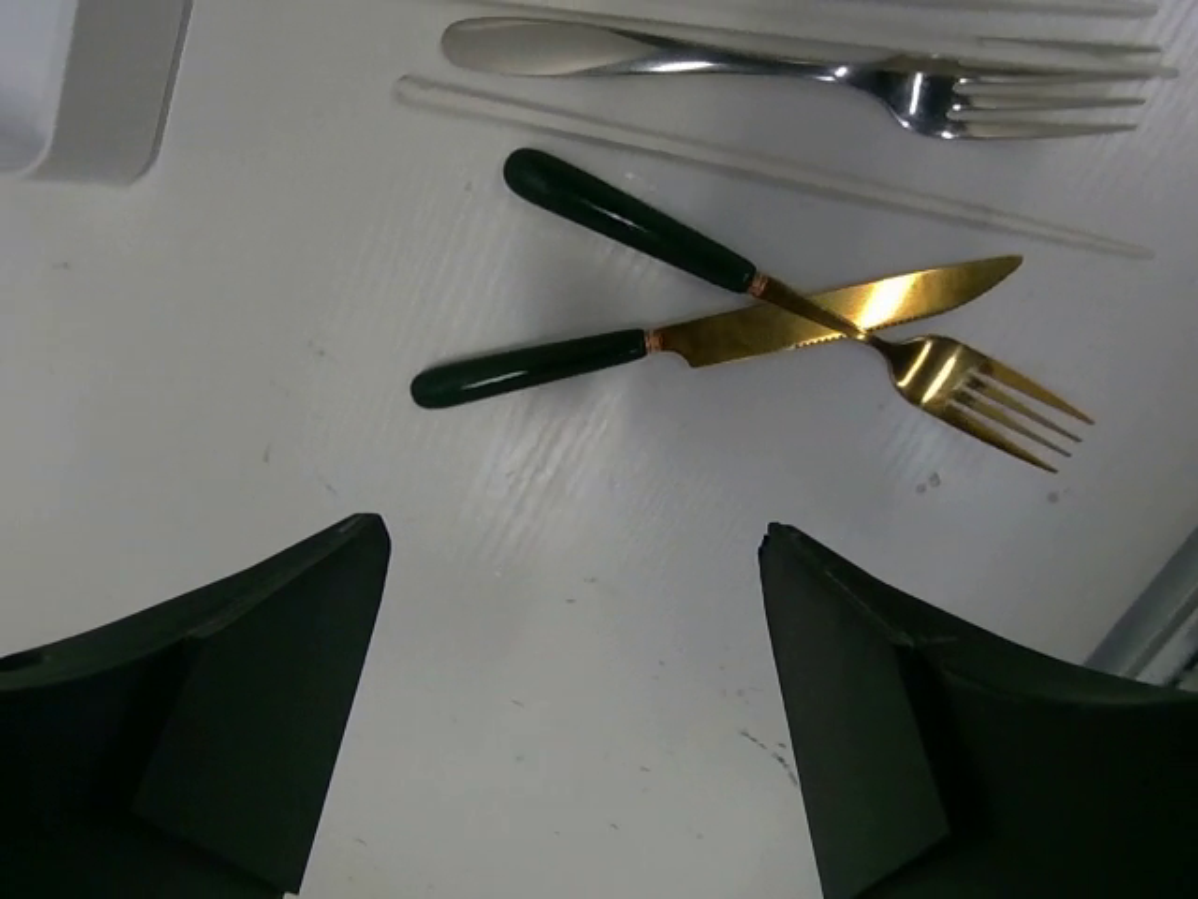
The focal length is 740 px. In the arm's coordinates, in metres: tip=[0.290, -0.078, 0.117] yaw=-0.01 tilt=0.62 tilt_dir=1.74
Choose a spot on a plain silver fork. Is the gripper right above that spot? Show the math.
Plain silver fork: pixel (543, 47)
Spot straight below the gripper: (623, 422)
Gap right in the image ≈ -0.024 m
Gap up in the image ≈ 0.115 m
Image right, in the arm's axes = (cos(yaw), sin(yaw)) = (cos(-0.01), sin(-0.01)) = (1.000, -0.010)
Image up, in the arm's axes = (-sin(yaw), cos(yaw)) = (0.010, 1.000)
Move = gap right * image right + gap up * image up = -0.024 * (1.000, -0.010) + 0.115 * (0.010, 1.000) = (-0.023, 0.115) m
Goal = tip + move = (0.290, -0.078) + (-0.023, 0.115) = (0.267, 0.037) m
Length of the move = sqrt((-0.023)^2 + 0.115^2) = 0.117 m
Lined up (within 0.02 m)? 0.117 >= 0.02, so no
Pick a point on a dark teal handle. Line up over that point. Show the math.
Dark teal handle: pixel (628, 221)
Spot straight below the gripper: (623, 422)
Gap right in the image ≈ 0.001 m
Gap up in the image ≈ 0.065 m
Image right, in the arm's axes = (cos(yaw), sin(yaw)) = (cos(-0.01), sin(-0.01)) = (1.000, -0.010)
Image up, in the arm's axes = (-sin(yaw), cos(yaw)) = (0.010, 1.000)
Move = gap right * image right + gap up * image up = 0.001 * (1.000, -0.010) + 0.065 * (0.010, 1.000) = (0.002, 0.065) m
Goal = tip + move = (0.290, -0.078) + (0.002, 0.065) = (0.292, -0.013) m
Length of the move = sqrt(0.002^2 + 0.065^2) = 0.065 m
Lined up already (within 0.02 m)? 0.065 >= 0.02, so no
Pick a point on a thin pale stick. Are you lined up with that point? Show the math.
Thin pale stick: pixel (787, 167)
Spot straight below the gripper: (623, 422)
Gap right in the image ≈ 0.049 m
Gap up in the image ≈ 0.080 m
Image right, in the arm's axes = (cos(yaw), sin(yaw)) = (cos(-0.01), sin(-0.01)) = (1.000, -0.010)
Image up, in the arm's axes = (-sin(yaw), cos(yaw)) = (0.010, 1.000)
Move = gap right * image right + gap up * image up = 0.049 * (1.000, -0.010) + 0.080 * (0.010, 1.000) = (0.050, 0.080) m
Goal = tip + move = (0.290, -0.078) + (0.050, 0.080) = (0.340, 0.002) m
Length of the move = sqrt(0.050^2 + 0.080^2) = 0.094 m
Lined up (within 0.02 m)? 0.094 >= 0.02, so no
